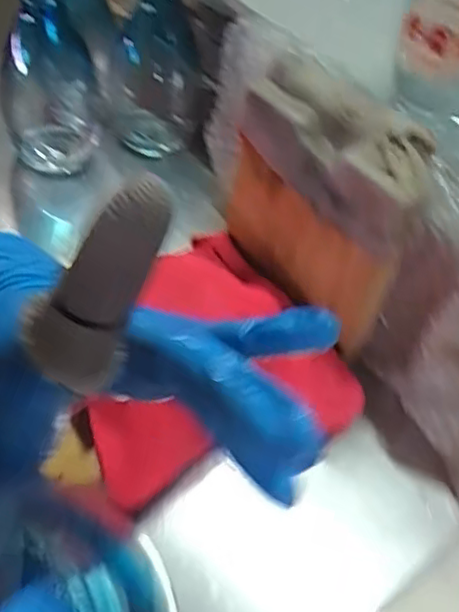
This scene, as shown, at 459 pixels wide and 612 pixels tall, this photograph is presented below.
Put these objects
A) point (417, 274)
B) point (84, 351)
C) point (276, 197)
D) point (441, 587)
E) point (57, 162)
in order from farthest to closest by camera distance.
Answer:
point (57, 162), point (276, 197), point (417, 274), point (441, 587), point (84, 351)

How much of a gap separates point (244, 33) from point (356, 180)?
180 mm

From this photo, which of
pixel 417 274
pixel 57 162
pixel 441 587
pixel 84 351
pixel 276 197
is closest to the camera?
pixel 84 351

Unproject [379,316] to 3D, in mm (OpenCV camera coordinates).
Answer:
(95, 7, 417)

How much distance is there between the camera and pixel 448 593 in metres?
0.327

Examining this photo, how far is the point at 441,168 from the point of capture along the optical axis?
369 mm

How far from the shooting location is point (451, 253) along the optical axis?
344 mm

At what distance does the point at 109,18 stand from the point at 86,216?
0.541 feet

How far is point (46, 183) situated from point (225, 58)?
17.9cm

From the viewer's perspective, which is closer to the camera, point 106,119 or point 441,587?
point 441,587

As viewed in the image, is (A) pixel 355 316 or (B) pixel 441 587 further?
(A) pixel 355 316

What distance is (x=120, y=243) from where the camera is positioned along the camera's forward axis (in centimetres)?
16.2

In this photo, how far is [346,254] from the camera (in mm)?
397

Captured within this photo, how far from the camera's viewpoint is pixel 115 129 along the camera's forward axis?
597 millimetres

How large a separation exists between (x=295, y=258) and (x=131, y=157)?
221 mm

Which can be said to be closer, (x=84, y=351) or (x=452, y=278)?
(x=84, y=351)

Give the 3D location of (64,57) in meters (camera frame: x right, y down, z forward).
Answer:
(-0.138, -0.207, 0.571)

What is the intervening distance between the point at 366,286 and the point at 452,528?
0.485 feet

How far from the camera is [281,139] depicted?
0.392 m

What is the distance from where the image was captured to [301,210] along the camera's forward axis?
0.402 meters

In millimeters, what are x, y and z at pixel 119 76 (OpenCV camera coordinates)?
(-94, -195, 580)

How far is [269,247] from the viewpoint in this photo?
0.450 meters

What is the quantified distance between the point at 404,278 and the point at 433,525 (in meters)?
0.137
